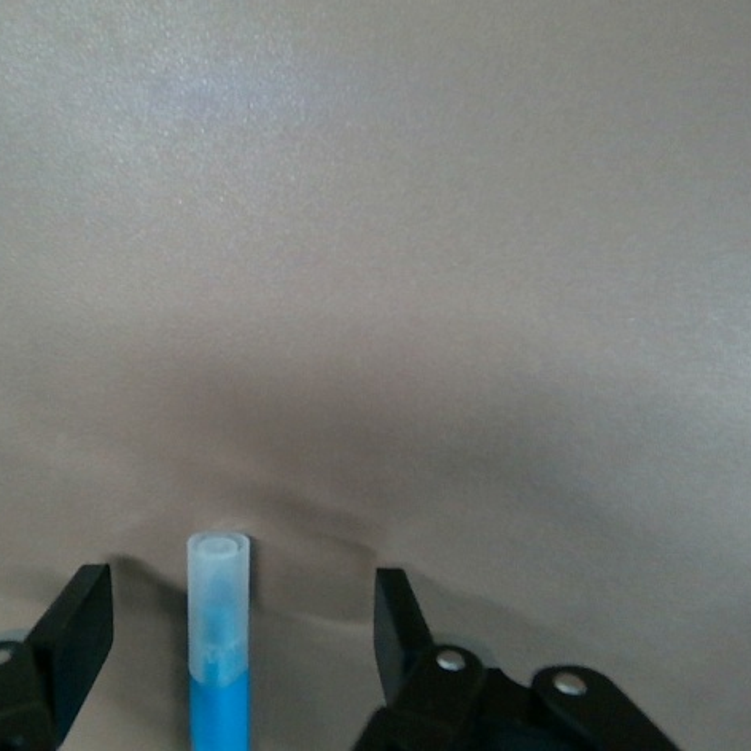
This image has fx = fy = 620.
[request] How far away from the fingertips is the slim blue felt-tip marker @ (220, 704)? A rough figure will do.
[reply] approximately 3 centimeters
